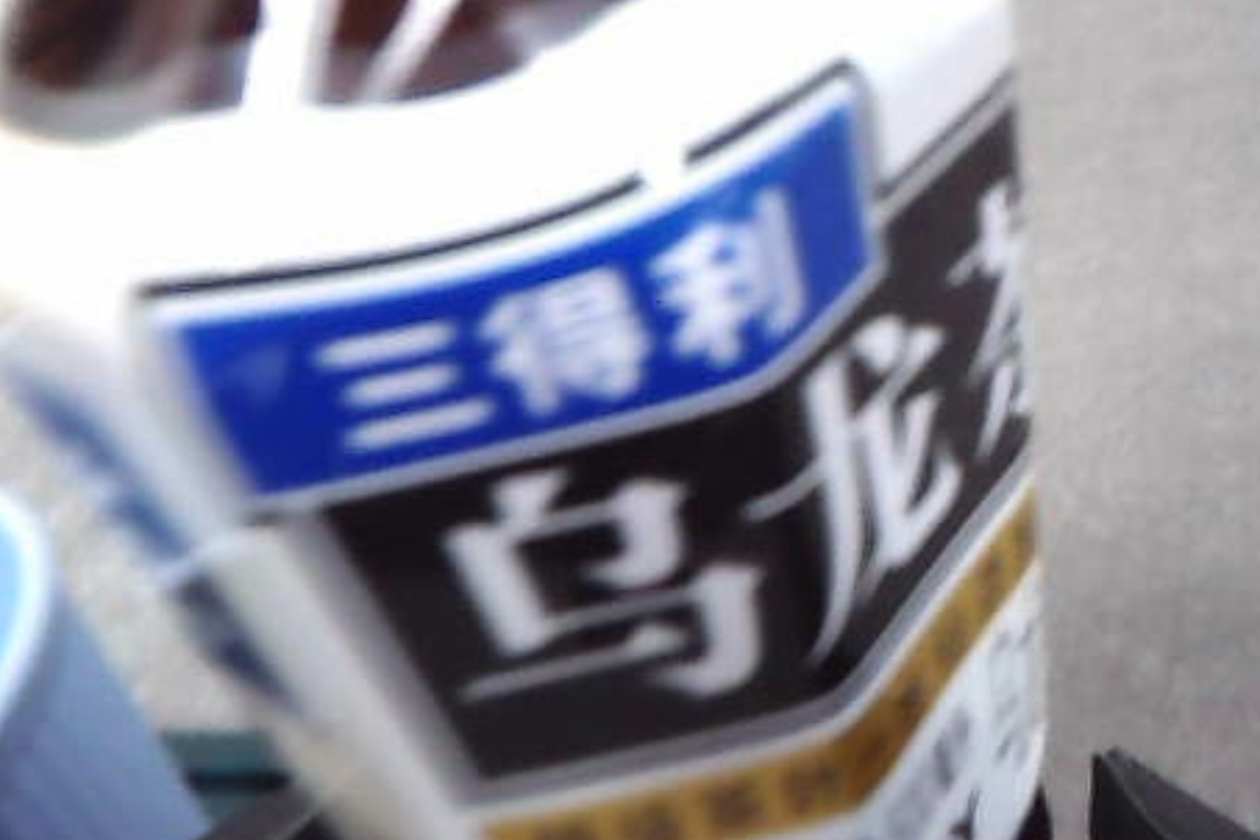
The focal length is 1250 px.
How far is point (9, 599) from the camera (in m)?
0.153
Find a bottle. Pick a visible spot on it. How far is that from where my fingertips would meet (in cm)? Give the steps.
Where the fingertips would meet: at (733, 798), depth ≈ 12.3 cm
Bottle: at (488, 235), depth ≈ 5.2 cm
Forward = object depth - fingertip depth = 5.2 - 12.3 = -7.1 cm
Right of the fingertips ≈ -1.1 cm
Down from the fingertips ≈ -4.0 cm
Straight-line distance = sqrt(forward^2 + right^2 + down^2) = sqrt((-7.1)^2 + (-1.1)^2 + (-4.0)^2) = 8.2 cm
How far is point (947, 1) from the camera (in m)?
0.138
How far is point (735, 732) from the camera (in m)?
0.071
